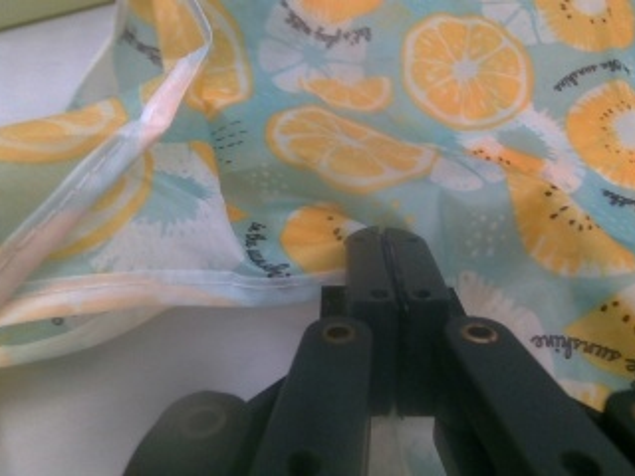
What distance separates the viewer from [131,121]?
0.137 metres

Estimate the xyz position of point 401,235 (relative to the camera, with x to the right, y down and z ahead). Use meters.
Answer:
(0.021, -0.001, 0.106)

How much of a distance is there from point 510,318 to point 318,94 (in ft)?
0.351

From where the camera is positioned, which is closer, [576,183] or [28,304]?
[28,304]

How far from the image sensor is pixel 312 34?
0.563 ft

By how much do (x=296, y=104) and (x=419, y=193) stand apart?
0.062 meters

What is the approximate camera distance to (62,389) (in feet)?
0.390

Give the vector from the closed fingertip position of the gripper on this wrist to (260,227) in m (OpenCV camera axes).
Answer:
(-0.031, -0.009, 0.012)

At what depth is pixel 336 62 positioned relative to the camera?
0.554ft

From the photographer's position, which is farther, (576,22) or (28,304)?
(576,22)

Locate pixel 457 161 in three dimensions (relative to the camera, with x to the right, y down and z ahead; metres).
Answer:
(0.045, -0.025, 0.136)

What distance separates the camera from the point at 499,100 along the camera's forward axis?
0.161 m

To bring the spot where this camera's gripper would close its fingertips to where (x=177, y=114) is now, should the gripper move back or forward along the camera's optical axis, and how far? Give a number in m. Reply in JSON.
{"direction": "forward", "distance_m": 0.037}

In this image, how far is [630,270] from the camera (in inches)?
3.97

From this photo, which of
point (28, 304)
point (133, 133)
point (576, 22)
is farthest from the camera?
point (576, 22)

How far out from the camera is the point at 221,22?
0.171 meters

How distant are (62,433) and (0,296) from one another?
3.9 centimetres

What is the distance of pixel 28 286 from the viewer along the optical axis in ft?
0.345

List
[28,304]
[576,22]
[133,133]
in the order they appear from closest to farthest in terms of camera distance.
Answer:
[28,304]
[133,133]
[576,22]

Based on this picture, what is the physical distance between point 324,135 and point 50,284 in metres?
0.091

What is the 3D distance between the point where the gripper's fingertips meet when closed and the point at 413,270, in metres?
0.026

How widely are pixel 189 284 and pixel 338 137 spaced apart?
0.236 feet

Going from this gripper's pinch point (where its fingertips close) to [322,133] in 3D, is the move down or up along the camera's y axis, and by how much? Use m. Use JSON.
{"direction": "up", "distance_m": 0.042}

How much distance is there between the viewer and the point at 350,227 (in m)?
0.121

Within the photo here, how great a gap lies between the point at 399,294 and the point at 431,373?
0.015 metres

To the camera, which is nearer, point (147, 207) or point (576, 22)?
point (147, 207)

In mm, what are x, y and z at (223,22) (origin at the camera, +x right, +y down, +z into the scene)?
(-37, -85, 171)
